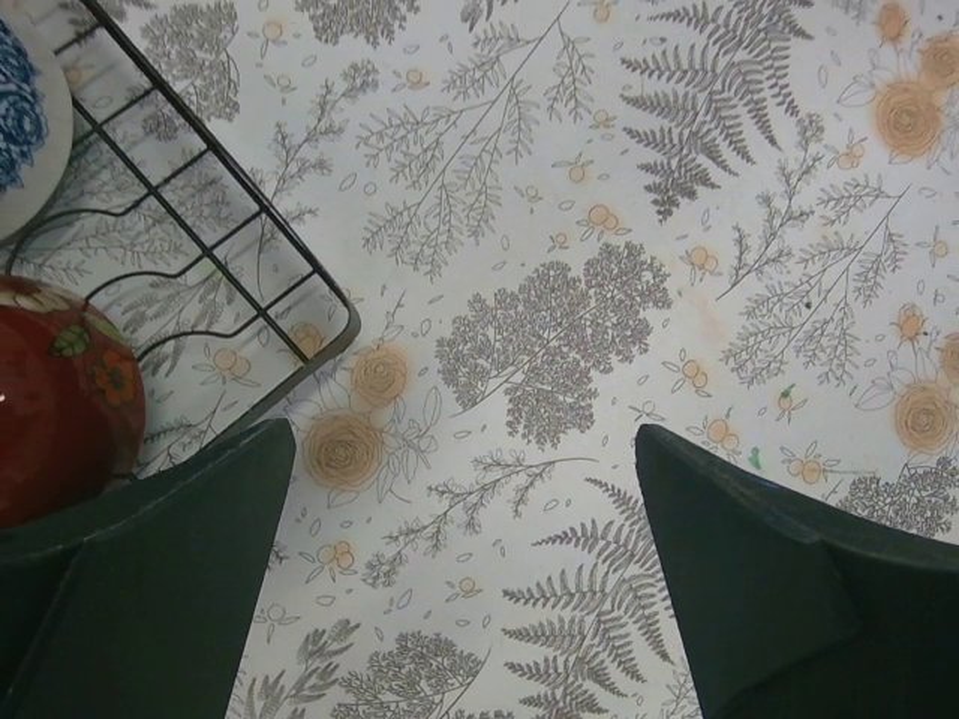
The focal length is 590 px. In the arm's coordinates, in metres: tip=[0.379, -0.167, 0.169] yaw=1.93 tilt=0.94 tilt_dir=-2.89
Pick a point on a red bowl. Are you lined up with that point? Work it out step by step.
Red bowl: pixel (71, 382)
Where the gripper would land, going straight down: (424, 417)
Gap right in the image ≈ -0.134 m
Gap up in the image ≈ 0.015 m
Image right, in the arm's axes = (cos(yaw), sin(yaw)) = (cos(1.93), sin(1.93)) = (-0.352, 0.936)
Image up, in the arm's axes = (-sin(yaw), cos(yaw)) = (-0.936, -0.352)
Move = gap right × image right + gap up × image up = -0.134 × (-0.352, 0.936) + 0.015 × (-0.936, -0.352) = (0.033, -0.131) m
Target = tip + move = (0.379, -0.167) + (0.033, -0.131) = (0.412, -0.298) m
Length of the move = √(0.033² + (-0.131)²) = 0.135 m
Lined up (within 0.02 m)? 0.135 ≥ 0.02, so no
